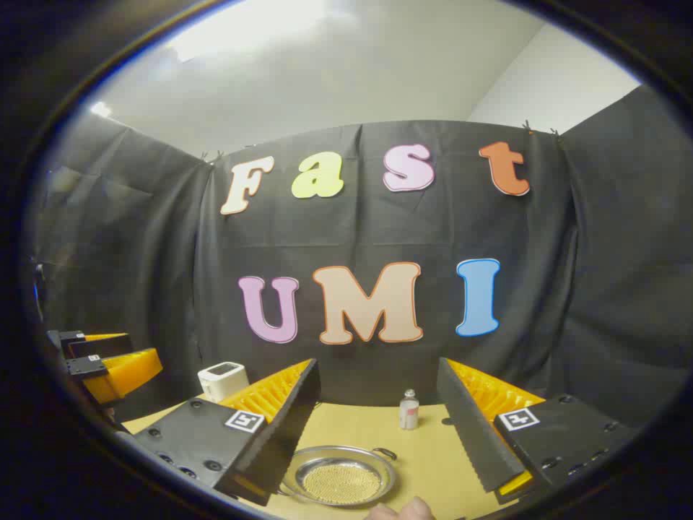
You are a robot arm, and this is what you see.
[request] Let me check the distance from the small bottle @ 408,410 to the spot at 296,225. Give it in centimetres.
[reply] My estimate is 85.5 centimetres.
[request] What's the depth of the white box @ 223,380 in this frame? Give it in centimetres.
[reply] It's about 67.6 centimetres away.
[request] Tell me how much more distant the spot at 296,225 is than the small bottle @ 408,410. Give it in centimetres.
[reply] It's 33.9 centimetres farther away.
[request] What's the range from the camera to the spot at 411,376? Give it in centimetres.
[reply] Estimated at 73.6 centimetres.
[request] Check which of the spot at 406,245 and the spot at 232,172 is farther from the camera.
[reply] It would be the spot at 232,172.
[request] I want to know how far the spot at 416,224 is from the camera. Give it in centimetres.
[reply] 80.4 centimetres, roughly.
